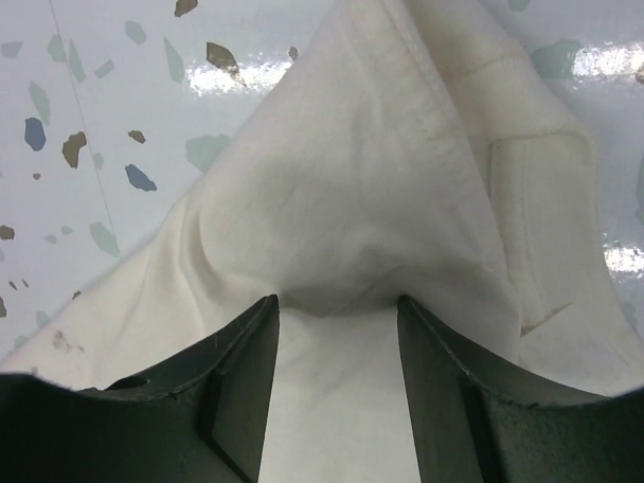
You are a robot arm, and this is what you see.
(1) How much lateral travel brings the tool tip in line with the cream cloth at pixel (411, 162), in inches? Round it.
Solution: right 1
(2) Quick check: fingertips to the cream cloth, along the approach axis, how far, in inches? Round it.
Solution: 1
